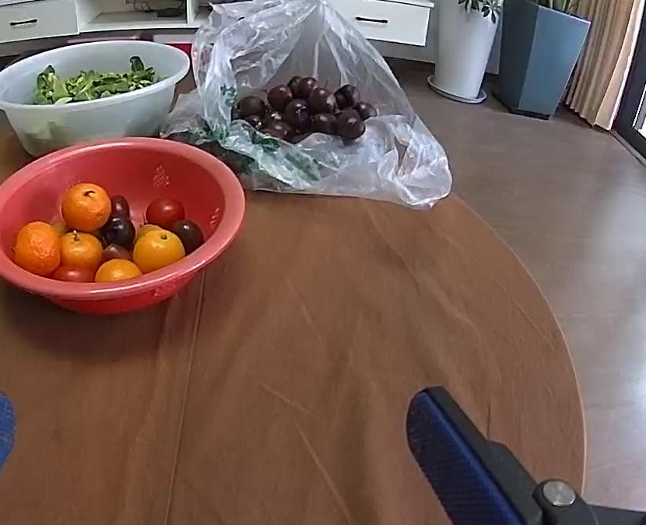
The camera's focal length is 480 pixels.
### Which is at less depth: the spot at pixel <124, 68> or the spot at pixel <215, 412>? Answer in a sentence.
The spot at pixel <215, 412> is closest.

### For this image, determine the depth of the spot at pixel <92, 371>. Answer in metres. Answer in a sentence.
The spot at pixel <92, 371> sits about 0.27 m away.

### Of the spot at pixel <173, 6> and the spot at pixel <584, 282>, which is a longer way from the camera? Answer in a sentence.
The more distant is the spot at pixel <173, 6>.

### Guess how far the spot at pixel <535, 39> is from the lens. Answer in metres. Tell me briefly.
Roughly 1.79 m from the viewpoint.

